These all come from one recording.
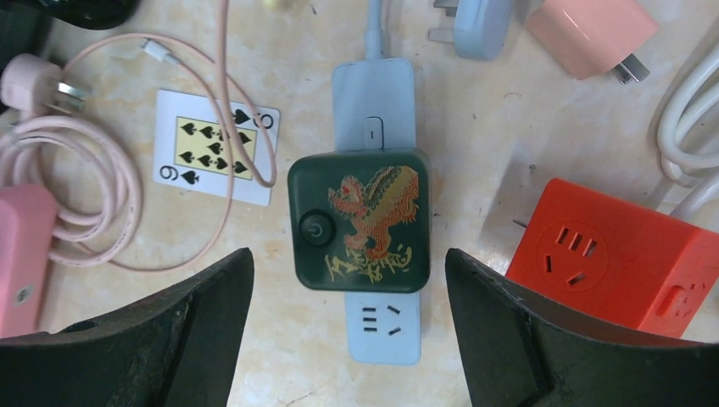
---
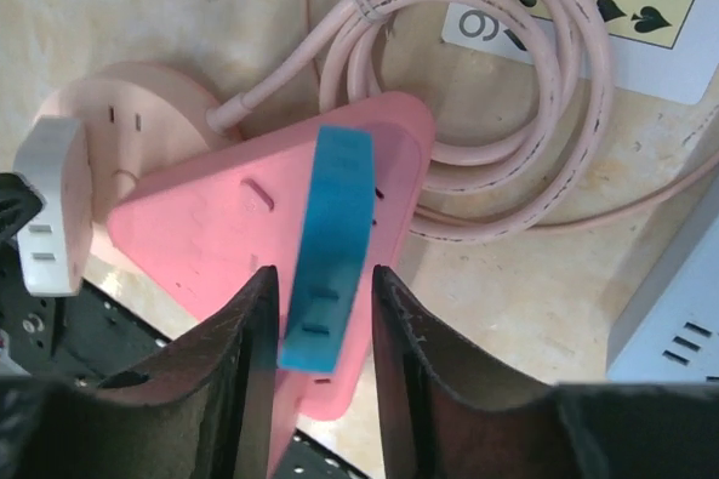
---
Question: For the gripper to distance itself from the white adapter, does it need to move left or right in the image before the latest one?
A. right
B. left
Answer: B. left

